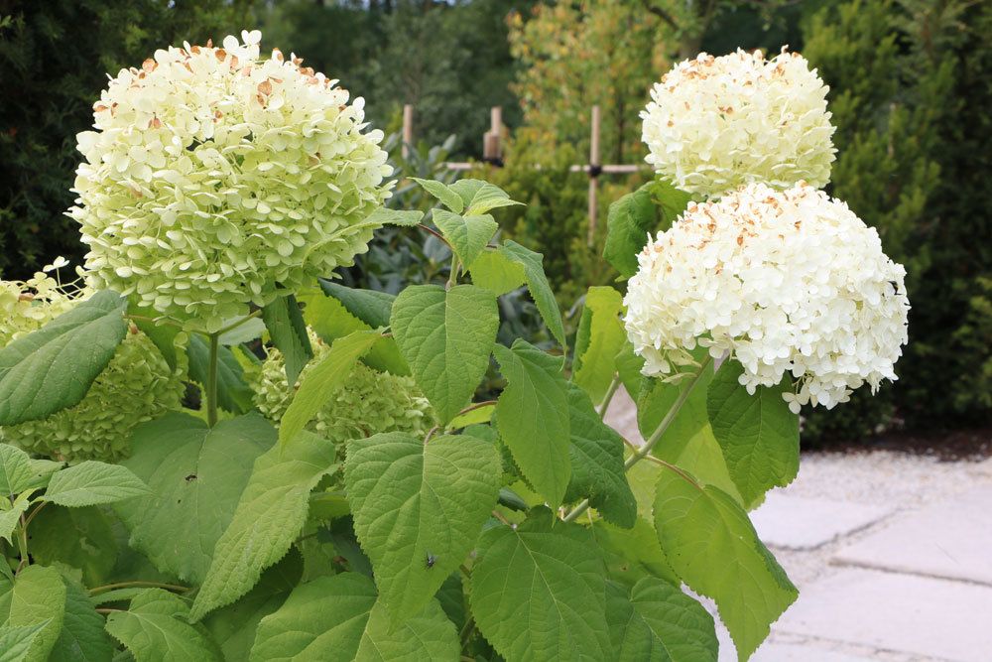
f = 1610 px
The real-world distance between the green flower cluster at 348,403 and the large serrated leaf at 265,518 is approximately 0.2 m.
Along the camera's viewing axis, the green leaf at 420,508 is 1.1 m out.
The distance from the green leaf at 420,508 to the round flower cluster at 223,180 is 0.3 m.
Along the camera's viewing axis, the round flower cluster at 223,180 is 1.2 m out.
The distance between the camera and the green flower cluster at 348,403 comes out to 1.3 m.
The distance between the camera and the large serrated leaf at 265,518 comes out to 1.2 m.
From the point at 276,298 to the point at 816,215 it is 0.4 m.
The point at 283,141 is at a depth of 1.2 m.
